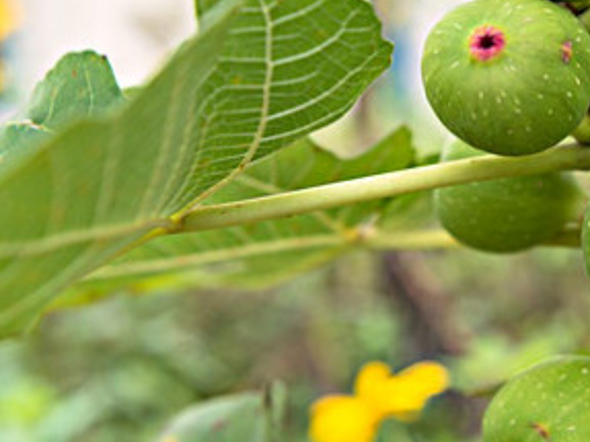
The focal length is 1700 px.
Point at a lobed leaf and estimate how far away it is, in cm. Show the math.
Pixel: (266, 237)
Endpoints: (64, 299), (410, 159)
Span in pixels = sqrt((410 - 64)^2 + (299 - 159)^2) = 373 px
Real span ≈ 10.8 cm
Distance = focal length * real span / span in pixels = 1700 * 10.8 / 373 = 49.2 cm
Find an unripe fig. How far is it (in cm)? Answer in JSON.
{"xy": [566, 440], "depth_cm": 39.4}
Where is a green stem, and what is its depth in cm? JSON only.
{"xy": [385, 188], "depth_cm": 40.0}
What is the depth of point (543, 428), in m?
0.398
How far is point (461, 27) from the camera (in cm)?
37.8
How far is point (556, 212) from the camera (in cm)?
43.0
